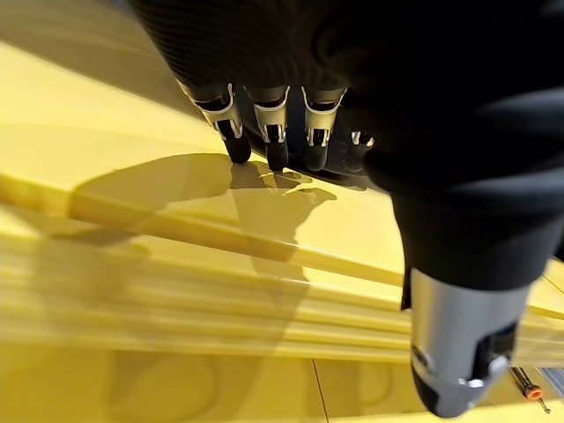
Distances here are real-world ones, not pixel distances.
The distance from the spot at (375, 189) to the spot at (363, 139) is 56 mm.
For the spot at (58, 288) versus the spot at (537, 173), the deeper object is the spot at (58, 288).
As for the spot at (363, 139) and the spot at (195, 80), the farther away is the spot at (363, 139).
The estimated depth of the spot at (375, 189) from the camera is 222 mm.
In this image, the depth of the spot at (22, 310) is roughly 83 mm.
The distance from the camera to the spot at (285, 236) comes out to 124 mm.
